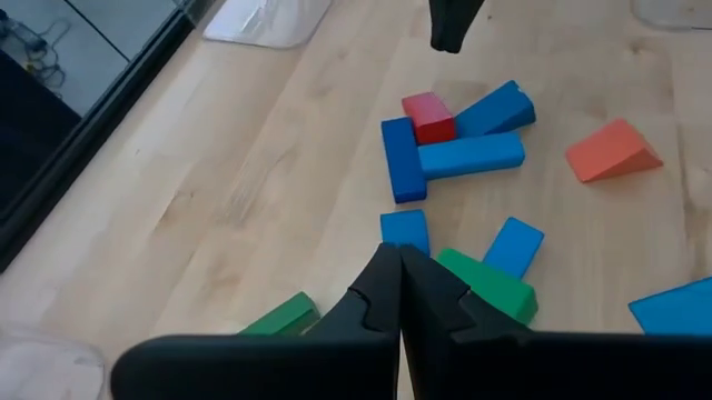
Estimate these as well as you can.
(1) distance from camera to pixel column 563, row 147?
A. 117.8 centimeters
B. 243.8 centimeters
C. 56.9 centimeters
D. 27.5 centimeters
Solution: D
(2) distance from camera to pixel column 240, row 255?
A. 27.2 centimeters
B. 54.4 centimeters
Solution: A
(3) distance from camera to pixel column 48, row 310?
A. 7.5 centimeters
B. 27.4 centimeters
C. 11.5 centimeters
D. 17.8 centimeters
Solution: B
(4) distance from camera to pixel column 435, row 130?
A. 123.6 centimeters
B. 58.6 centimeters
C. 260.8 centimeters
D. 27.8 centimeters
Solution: D
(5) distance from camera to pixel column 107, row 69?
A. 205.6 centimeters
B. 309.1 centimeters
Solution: A
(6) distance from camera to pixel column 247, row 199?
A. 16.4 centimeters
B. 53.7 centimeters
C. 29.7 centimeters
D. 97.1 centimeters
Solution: C
